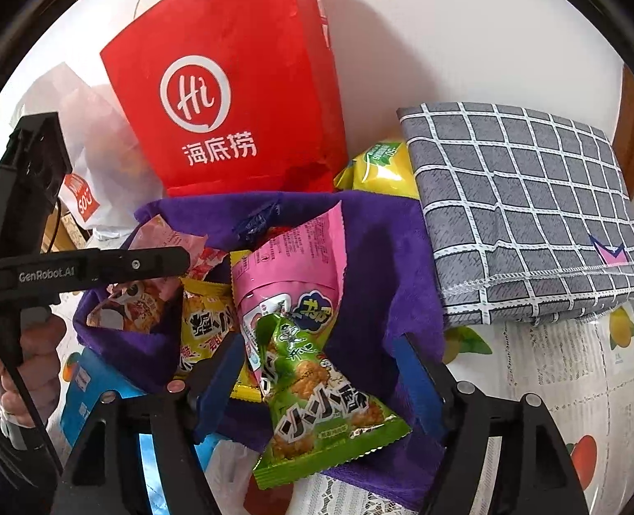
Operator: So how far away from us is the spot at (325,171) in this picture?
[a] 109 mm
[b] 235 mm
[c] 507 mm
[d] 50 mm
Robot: [b] 235 mm
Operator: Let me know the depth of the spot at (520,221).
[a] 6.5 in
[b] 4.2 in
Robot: [a] 6.5 in
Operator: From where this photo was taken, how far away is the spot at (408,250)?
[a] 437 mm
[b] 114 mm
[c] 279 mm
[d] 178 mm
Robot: [d] 178 mm
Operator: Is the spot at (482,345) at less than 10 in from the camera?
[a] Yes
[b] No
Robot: [a] Yes
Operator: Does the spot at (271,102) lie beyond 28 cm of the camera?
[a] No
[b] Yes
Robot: [a] No
